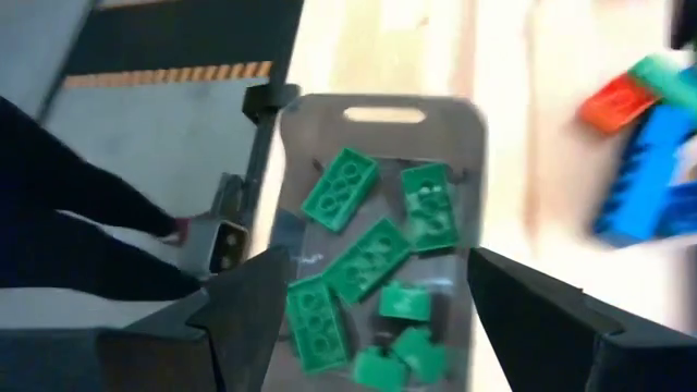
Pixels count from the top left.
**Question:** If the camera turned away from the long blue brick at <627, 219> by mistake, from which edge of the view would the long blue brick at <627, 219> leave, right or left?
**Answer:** right

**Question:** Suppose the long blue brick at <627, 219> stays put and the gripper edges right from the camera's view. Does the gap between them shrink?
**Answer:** yes

